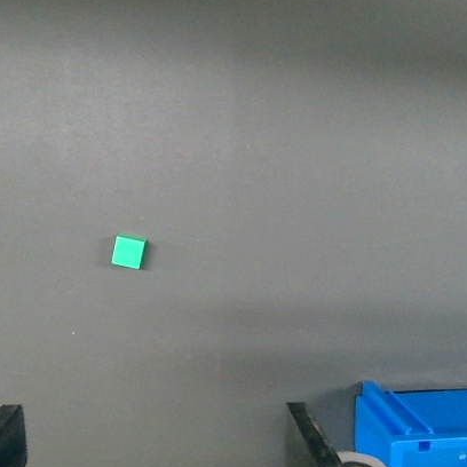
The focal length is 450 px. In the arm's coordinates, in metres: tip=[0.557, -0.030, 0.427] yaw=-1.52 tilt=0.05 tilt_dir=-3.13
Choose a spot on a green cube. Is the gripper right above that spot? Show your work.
Green cube: at (129, 253)
Going straight down, the gripper lands at: (177, 269)
Gap right in the picture ≈ -0.060 m
Gap up in the picture ≈ 0.024 m
Picture right, in the arm's axes = (cos(yaw), sin(yaw)) = (cos(-1.52), sin(-1.52)) = (0.051, -0.999)
Picture up, in the arm's axes = (-sin(yaw), cos(yaw)) = (0.999, 0.051)
Move = gap right * picture right + gap up * picture up = -0.060 * (0.051, -0.999) + 0.024 * (0.999, 0.051) = (0.021, 0.061) m
New position = tip + move = (0.557, -0.030) + (0.021, 0.061) = (0.578, 0.031) m
Distance to move = sqrt(0.021^2 + 0.061^2) = 0.065 m
Lined up (within 0.02 m)? 0.065 >= 0.02, so no
